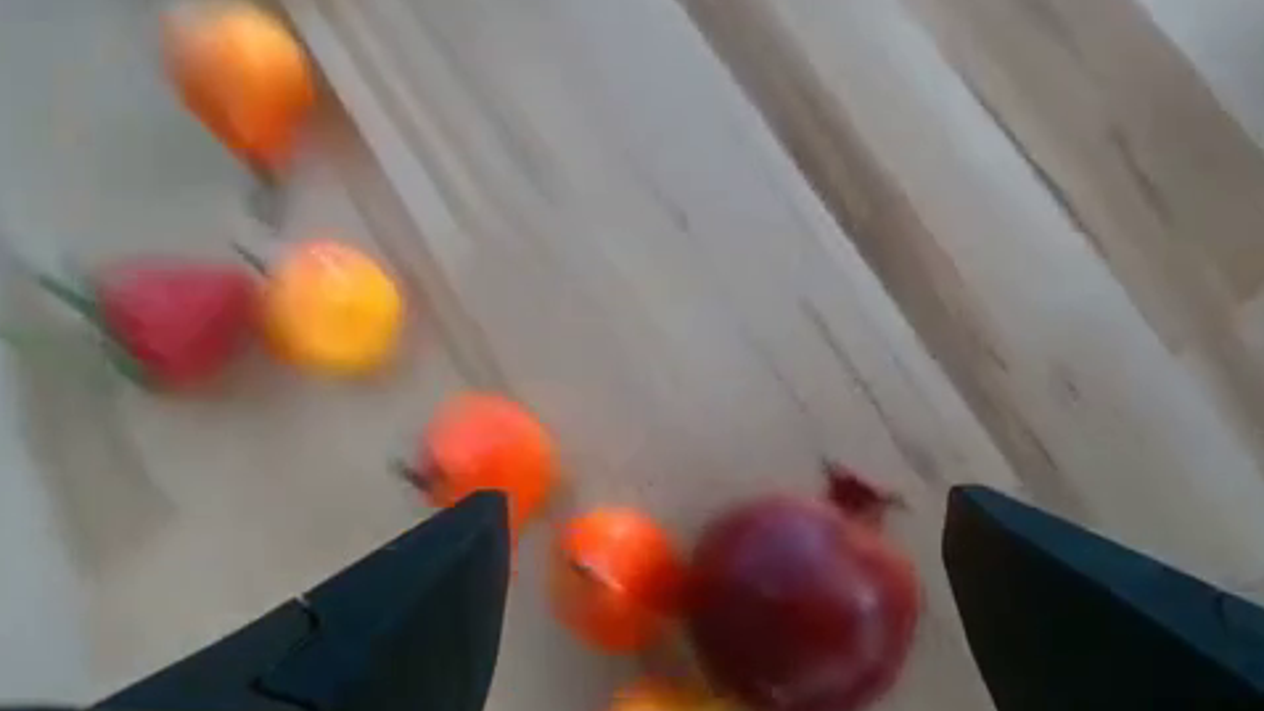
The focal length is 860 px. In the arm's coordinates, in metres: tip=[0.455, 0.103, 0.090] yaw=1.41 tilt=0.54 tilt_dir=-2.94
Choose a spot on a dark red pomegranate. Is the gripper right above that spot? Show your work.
Dark red pomegranate: at (799, 580)
Going straight down, the gripper lands at: (781, 507)
Offset right in the image ≈ 0.003 m
Offset up in the image ≈ -0.014 m
Image right, in the arm's axes = (cos(yaw), sin(yaw)) = (cos(1.41), sin(1.41)) = (0.160, 0.987)
Image up, in the arm's axes = (-sin(yaw), cos(yaw)) = (-0.987, 0.160)
Move = offset right × image right + offset up × image up = 0.003 × (0.160, 0.987) + (-0.014) × (-0.987, 0.160) = (0.014, 0.001) m
Goal = tip + move = (0.455, 0.103) + (0.014, 0.001) = (0.469, 0.104) m
Distance to move = √(0.014² + 0.001²) = 0.014 m
Lined up (within 0.02 m)? 0.014 < 0.02, so yes
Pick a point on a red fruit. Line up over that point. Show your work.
Red fruit: at (173, 307)
Going straight down, the gripper lands at: (781, 507)
Offset right in the image ≈ -0.143 m
Offset up in the image ≈ 0.047 m
Image right, in the arm's axes = (cos(yaw), sin(yaw)) = (cos(1.41), sin(1.41)) = (0.160, 0.987)
Image up, in the arm's axes = (-sin(yaw), cos(yaw)) = (-0.987, 0.160)
Move = offset right × image right + offset up × image up = -0.143 × (0.160, 0.987) + 0.047 × (-0.987, 0.160) = (-0.069, -0.134) m
Goal = tip + move = (0.455, 0.103) + (-0.069, -0.134) = (0.386, -0.031) m
Distance to move = √((-0.069)² + (-0.134)²) = 0.151 m
Already lined up (within 0.02 m)? 0.151 ≥ 0.02, so no
